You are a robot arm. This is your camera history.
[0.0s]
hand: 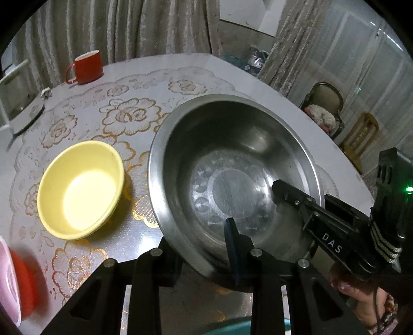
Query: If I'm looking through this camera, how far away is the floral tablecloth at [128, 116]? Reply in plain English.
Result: The distance from the camera to the floral tablecloth at [128, 116] is 9.4 inches.
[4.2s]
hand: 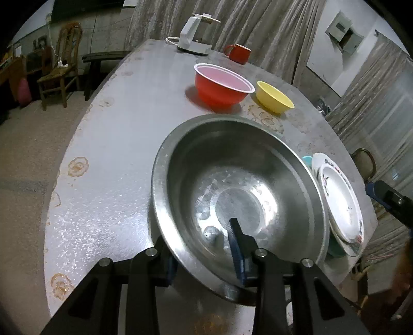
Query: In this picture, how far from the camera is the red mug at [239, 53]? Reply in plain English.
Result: The red mug at [239, 53] sits 20.7 inches from the camera.
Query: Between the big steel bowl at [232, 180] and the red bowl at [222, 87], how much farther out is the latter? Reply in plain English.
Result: Along the depth axis, the red bowl at [222, 87] lies beyond the big steel bowl at [232, 180] by 1.4 inches.
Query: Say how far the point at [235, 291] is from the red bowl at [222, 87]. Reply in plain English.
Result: Between the point at [235, 291] and the red bowl at [222, 87], the distance is 9.5 inches.
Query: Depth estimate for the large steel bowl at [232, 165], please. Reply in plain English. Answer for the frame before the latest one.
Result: The range from the camera to the large steel bowl at [232, 165] is 6.7 inches.
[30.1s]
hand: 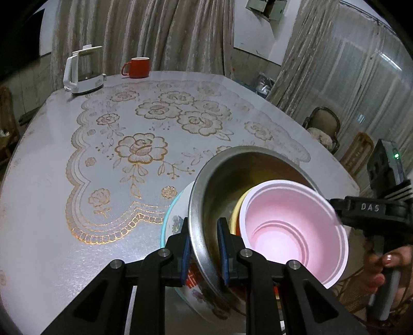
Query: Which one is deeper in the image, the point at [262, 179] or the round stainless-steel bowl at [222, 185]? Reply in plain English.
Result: Depth comparison of the round stainless-steel bowl at [222, 185] and the point at [262, 179]: the farther is the point at [262, 179].
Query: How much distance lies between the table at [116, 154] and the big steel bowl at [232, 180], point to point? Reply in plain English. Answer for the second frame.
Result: From the table at [116, 154] to the big steel bowl at [232, 180] it is 5.1 inches.
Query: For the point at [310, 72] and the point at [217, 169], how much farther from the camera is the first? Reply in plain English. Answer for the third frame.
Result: The distance from the camera to the point at [310, 72] exceeds that to the point at [217, 169] by 54.6 inches.
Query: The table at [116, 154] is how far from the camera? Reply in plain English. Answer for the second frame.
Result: The image puts the table at [116, 154] at a depth of 5.9 inches.
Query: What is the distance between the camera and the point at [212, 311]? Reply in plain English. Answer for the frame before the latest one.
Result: Looking through the camera, the point at [212, 311] is about 4.0 inches away.
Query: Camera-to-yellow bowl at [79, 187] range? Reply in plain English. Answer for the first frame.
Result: The depth at the yellow bowl at [79, 187] is 6.1 inches.
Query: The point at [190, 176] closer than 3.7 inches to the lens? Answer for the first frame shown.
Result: no
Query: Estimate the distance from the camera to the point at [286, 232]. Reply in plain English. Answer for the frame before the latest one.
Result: The point at [286, 232] has a depth from the camera of 5.9 inches.
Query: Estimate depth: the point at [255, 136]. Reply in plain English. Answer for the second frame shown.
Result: The distance between the camera and the point at [255, 136] comes out to 6.5 inches.
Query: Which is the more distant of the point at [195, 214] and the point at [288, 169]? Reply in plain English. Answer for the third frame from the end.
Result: Of the point at [195, 214] and the point at [288, 169], the one with the larger depth is the point at [288, 169].
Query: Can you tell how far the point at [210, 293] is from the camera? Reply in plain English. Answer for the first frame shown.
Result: Along the camera's viewing axis, the point at [210, 293] is 5.1 inches out.
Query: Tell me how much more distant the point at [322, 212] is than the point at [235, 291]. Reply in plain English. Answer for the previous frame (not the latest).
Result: The difference in camera distance, the point at [322, 212] minus the point at [235, 291], is 2.4 inches.
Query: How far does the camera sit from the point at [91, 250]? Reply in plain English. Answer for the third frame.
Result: The distance from the camera to the point at [91, 250] is 5.1 inches.
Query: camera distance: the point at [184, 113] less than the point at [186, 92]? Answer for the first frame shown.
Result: yes
